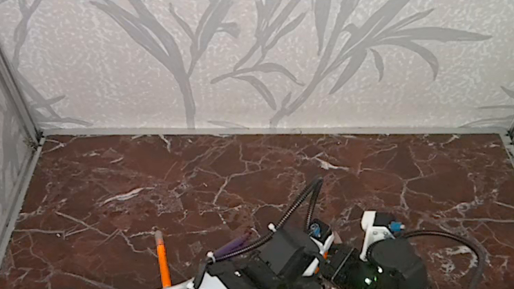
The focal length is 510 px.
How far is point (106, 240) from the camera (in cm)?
104.7
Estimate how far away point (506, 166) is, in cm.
118.2
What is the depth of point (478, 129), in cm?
128.7
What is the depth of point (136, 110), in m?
1.24
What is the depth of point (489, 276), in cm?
99.2
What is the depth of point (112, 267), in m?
1.01
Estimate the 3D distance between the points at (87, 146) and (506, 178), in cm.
98.2
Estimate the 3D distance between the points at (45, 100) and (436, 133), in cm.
94.0
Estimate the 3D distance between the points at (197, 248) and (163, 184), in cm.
19.4
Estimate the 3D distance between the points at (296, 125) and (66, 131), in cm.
57.1
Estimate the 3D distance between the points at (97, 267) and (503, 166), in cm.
93.1
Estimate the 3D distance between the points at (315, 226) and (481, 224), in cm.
49.6
